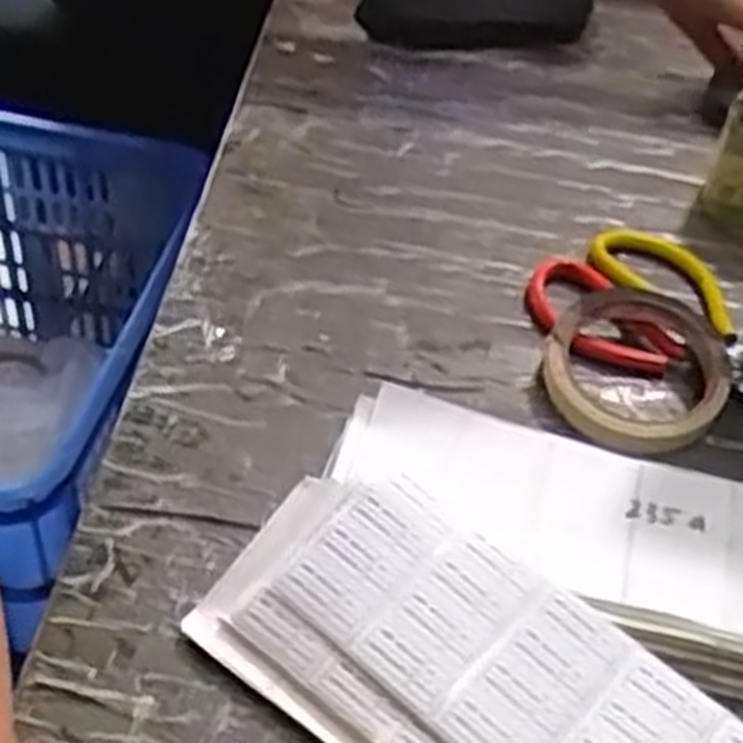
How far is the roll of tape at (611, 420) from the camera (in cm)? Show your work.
Opposite edges: (540, 371), (732, 371)
Actual span ≈ 9.8 cm
Apparent span = 732 - 540 = 192 px
Focal length ≈ 1140 px
Distance = focal length * actual span / apparent span = 1140 * 9.8 / 192 = 58.2 cm
